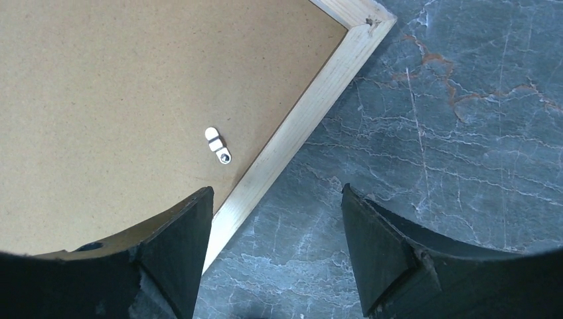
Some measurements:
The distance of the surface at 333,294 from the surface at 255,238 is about 2.5 in.
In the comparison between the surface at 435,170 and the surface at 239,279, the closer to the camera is the surface at 435,170.
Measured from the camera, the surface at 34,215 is 8.0 in away.
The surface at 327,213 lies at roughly 7.0 in from the camera.
